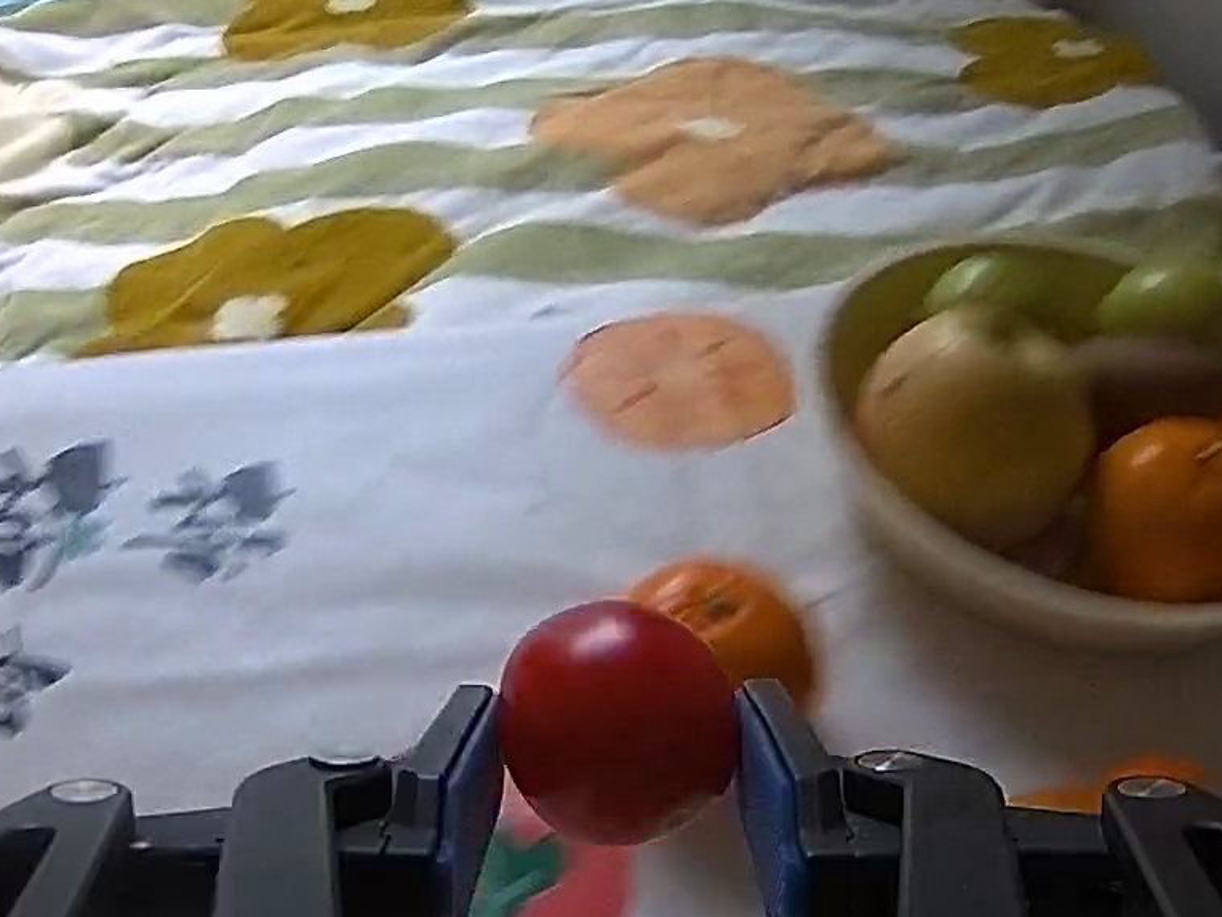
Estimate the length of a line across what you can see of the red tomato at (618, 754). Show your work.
Real size ≈ 3.1 cm
Opposite edges: (615, 600), (621, 843)
Apparent size = √((621 − 615)² + (843 − 600)²) = 243 px
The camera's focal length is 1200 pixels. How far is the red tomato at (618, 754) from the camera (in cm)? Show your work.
Distance = focal length × real size / apparent size = 1200 × 3.1 / 243 = 15.3 cm
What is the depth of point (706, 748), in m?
0.143
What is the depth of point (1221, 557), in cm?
31.7
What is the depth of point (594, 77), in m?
1.053
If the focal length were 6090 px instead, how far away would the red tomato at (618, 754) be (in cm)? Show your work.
Distance = focal length × real size / apparent size = 6090 × 3.1 / 243 = 77.7 cm
